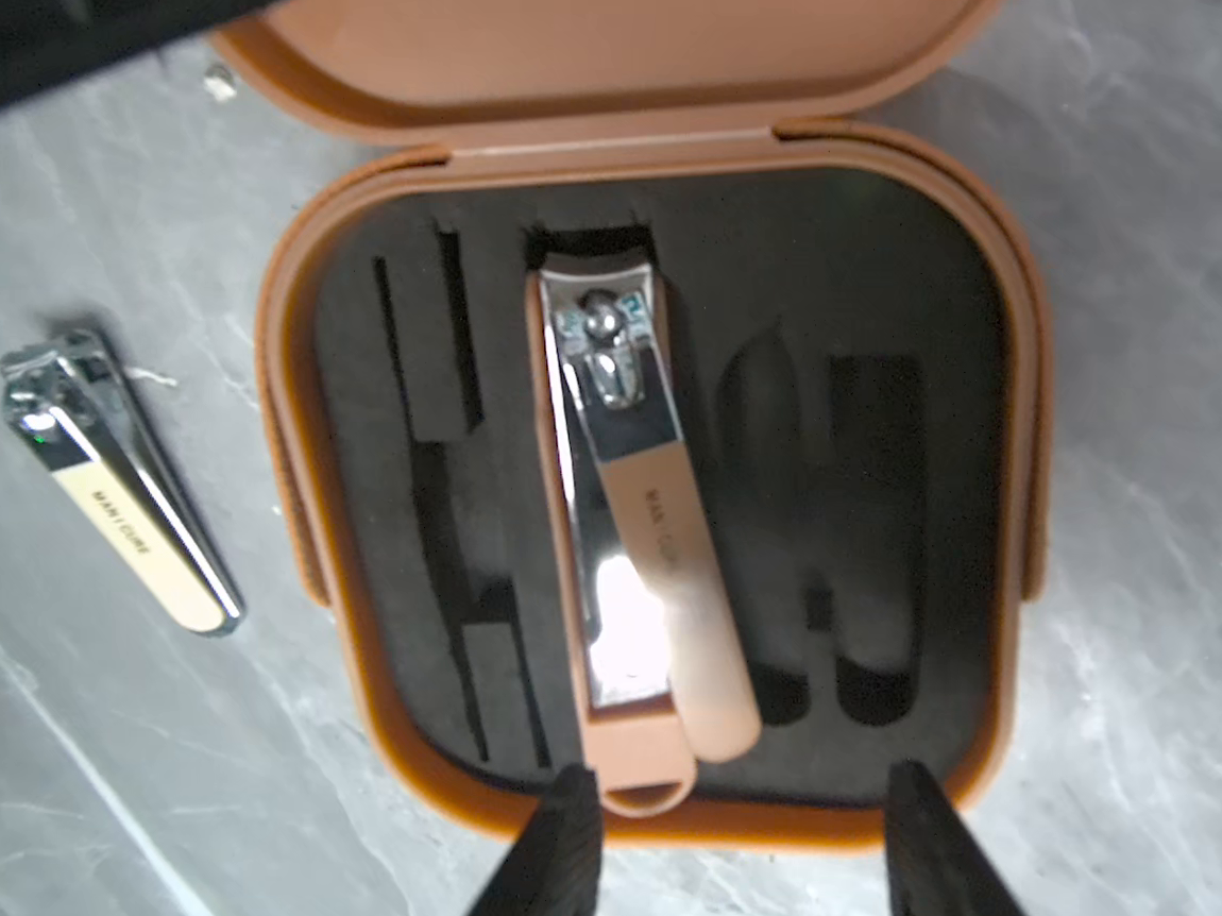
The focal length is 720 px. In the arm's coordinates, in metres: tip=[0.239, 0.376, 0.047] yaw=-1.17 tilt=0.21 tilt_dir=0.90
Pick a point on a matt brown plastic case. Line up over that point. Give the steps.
Matt brown plastic case: pixel (284, 441)
Spot straight below the gripper: (718, 688)
Offset right in the picture ≈ -0.071 m
Offset up in the picture ≈ 0.037 m
Picture right, in the arm's axes = (cos(yaw), sin(yaw)) = (cos(-1.17), sin(-1.17)) = (0.390, -0.921)
Picture up, in the arm's axes = (-sin(yaw), cos(yaw)) = (0.921, 0.390)
Move = offset right × picture right + offset up × picture up = -0.071 × (0.390, -0.921) + 0.037 × (0.921, 0.390) = (0.006, 0.080) m
Target = tip + move = (0.239, 0.376) + (0.006, 0.080) = (0.245, 0.456) m
Length of the move = √(0.006² + 0.080²) = 0.080 m
Lined up to begin with (within 0.02 m)? 0.080 ≥ 0.02, so no
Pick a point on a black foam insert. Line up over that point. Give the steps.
Black foam insert: pixel (937, 274)
Spot straight below the gripper: (718, 688)
Offset right in the picture ≈ 0.030 m
Offset up in the picture ≈ 0.063 m
Picture right, in the arm's axes = (cos(yaw), sin(yaw)) = (cos(-1.17), sin(-1.17)) = (0.390, -0.921)
Picture up, in the arm's axes = (-sin(yaw), cos(yaw)) = (0.921, 0.390)
Move = offset right × picture right + offset up × picture up = 0.030 × (0.390, -0.921) + 0.063 × (0.921, 0.390) = (0.070, -0.003) m
Target = tip + move = (0.239, 0.376) + (0.070, -0.003) = (0.309, 0.373) m
Length of the move = √(0.070² + (-0.003)²) = 0.070 m
Lined up to begin with (within 0.02 m)? 0.070 ≥ 0.02, so no
